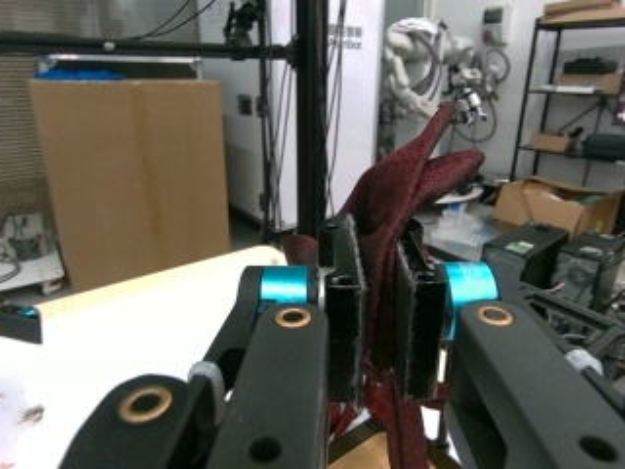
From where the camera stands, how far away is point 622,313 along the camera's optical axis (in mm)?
1677

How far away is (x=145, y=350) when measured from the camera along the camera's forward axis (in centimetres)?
48.8

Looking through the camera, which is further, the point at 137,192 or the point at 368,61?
the point at 368,61

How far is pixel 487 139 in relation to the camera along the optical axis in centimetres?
320.3

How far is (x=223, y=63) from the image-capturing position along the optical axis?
2389 millimetres

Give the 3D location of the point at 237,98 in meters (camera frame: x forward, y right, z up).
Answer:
(2.379, -0.419, 0.759)

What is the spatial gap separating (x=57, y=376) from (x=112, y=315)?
117 millimetres

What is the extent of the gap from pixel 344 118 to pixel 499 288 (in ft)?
8.016

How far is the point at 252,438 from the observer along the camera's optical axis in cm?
4.6

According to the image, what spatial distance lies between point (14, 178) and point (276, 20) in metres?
1.615

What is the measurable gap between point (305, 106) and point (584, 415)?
142.5 centimetres

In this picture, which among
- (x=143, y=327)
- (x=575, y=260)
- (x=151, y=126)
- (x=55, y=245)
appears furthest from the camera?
(x=55, y=245)

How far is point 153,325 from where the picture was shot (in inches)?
21.20

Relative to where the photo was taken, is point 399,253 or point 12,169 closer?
point 399,253

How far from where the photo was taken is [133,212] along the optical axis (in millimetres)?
1912

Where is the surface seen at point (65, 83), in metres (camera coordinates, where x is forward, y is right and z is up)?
(1.632, -0.943, 0.579)

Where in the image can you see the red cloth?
(416, 176)

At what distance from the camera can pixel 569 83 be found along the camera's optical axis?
260.0cm
